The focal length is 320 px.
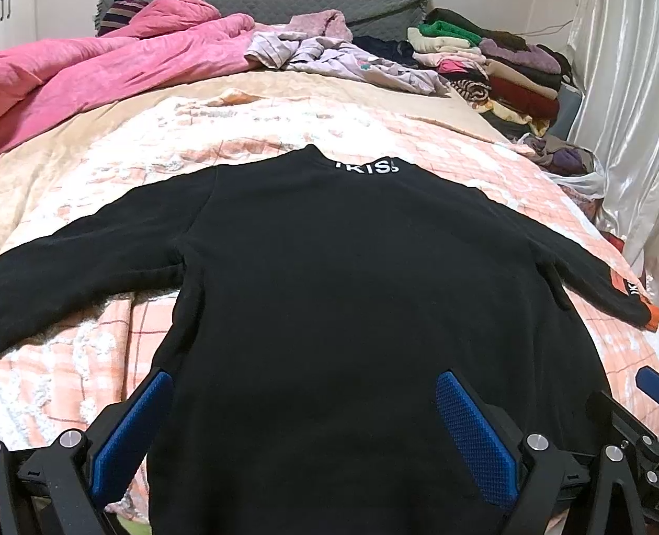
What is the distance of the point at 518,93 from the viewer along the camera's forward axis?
141.4 centimetres

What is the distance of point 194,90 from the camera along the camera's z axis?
0.667 m

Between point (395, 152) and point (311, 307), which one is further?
point (395, 152)

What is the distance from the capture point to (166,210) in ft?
0.904

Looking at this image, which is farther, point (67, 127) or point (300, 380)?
point (67, 127)

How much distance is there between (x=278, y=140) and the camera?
1.395 ft

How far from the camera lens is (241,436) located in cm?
16.1

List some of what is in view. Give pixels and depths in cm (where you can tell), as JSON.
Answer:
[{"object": "small black sweater", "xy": [329, 286], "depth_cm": 25.2}, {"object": "pink quilt", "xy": [15, 93]}]

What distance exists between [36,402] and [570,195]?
1819 millimetres

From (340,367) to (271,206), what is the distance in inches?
6.92

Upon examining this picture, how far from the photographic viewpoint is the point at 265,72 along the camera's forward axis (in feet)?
2.830

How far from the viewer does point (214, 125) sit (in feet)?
1.556

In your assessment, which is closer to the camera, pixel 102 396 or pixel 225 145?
pixel 102 396

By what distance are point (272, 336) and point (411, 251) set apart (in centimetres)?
16.3

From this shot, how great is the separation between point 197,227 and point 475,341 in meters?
0.258

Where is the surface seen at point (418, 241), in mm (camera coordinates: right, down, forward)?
(91, -27, 318)

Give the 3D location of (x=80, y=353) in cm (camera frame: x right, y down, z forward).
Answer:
(-17.9, 6.1, 17.5)

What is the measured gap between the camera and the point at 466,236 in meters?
0.342
